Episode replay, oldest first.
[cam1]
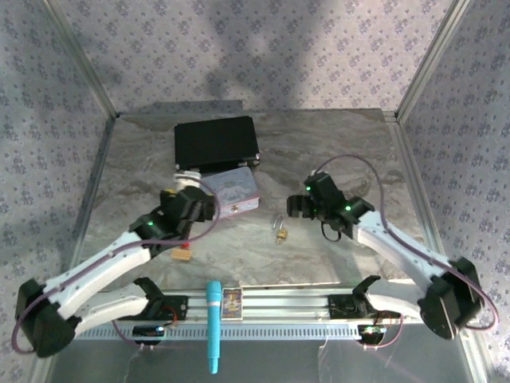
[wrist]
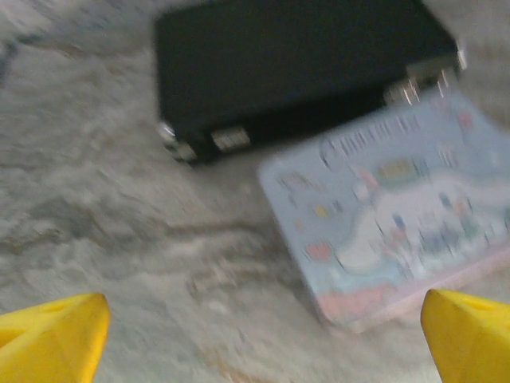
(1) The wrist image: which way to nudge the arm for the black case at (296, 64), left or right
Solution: Right
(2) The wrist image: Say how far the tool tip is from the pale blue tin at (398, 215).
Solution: 0.147 metres
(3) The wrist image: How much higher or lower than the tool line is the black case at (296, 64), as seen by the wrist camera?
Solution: 0.053 metres up
